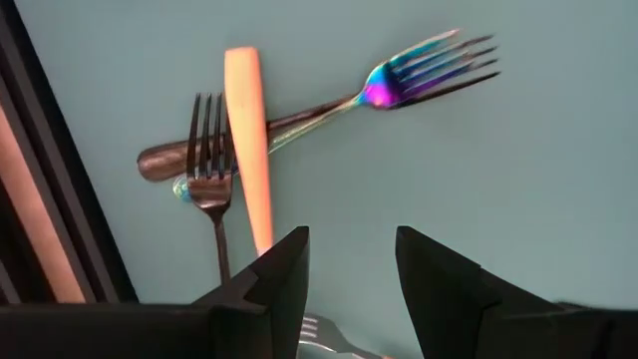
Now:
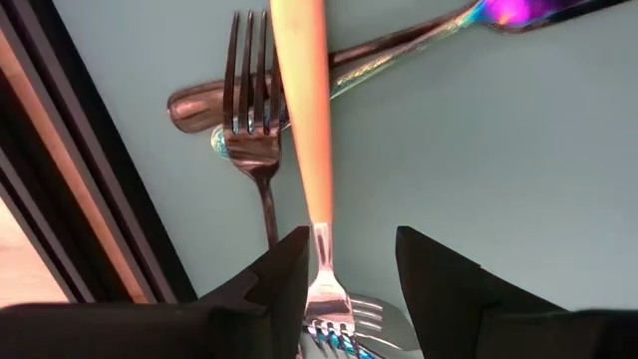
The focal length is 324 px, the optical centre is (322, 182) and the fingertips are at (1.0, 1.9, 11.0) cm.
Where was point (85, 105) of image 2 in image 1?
[65, 156]
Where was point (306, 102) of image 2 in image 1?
[251, 155]
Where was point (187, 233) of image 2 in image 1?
[144, 268]
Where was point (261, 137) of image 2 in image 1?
[217, 182]
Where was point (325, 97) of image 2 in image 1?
[264, 151]
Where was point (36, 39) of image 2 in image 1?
[26, 98]
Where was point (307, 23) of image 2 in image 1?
[251, 99]
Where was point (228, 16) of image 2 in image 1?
[190, 95]
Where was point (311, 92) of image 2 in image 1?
[254, 148]
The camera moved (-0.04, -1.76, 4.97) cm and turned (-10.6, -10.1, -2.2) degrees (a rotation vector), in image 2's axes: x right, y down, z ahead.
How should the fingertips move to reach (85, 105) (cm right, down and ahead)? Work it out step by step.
Same point in image 1: (65, 156)
Lens distortion: small
Without the rotation = (65, 156) rotated by (10.6, 10.1, 2.2) degrees = (143, 92)
Shift in x = 143 - 85 = 58 px
Pixels from centre = 143 - 322 = -179 px
Depth = (focal length * move right - pixels from centre * move ahead) / shift = (324 * (-0.04) - (-179) * 4.97) / 58 = (-12.96 - (-889.63)) / 58 = 876.67 / 58 = 15.1 cm
Right of the camera ~ -11.2 cm
Down from the camera ~ -3.7 cm
Offset = (right, down, depth) - fingertips = (-11.2, -3.7, 15.1) - (1.0, 1.9, 11.0) = (-12.2, -5.6, 4.1) cm
Would the fingertips close on that exact spot? no
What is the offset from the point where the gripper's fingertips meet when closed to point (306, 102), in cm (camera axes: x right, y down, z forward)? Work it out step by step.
Same point in image 1: (251, 155)
Lens distortion: small
Without the rotation = (251, 155) rotated by (10.6, 10.1, 2.2) degrees = (310, 92)
Shift in y = 92 - 102 = -10 px
Pixels from centre = 92 - 182 = -90 px
Depth = (focal length * move down - pixels from centre * move ahead) / shift = (324 * (-1.76) - (-90) * 4.97) / (-10) = (-570.24 - (-447.3)) / (-10) = -122.94 / (-10) = 12.3 cm
Right of the camera = (x - centre x) * depth / focal length = (306 - 322) * 12.3 / 324 = -0.6 cm
Down from the camera = (y - centre y) * depth / focal length = (102 - 182) * 12.3 / 324 = -3.0 cm
Offset = (right, down, depth) - fingertips = (-0.6, -3.0, 12.3) - (1.0, 1.9, 11.0) = (-1.6, -4.9, 1.3) cm
Would the fingertips close on that exact spot? no
